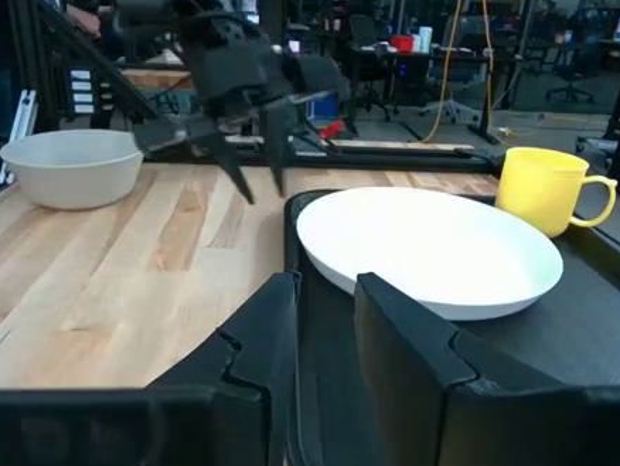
Projected onto the approach axis, the distance from the fingertips to the round white plate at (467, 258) comes to 32.8 centimeters.
The sideways correction needed to align the end effector with the round white plate is 16.6 centimeters to the right.
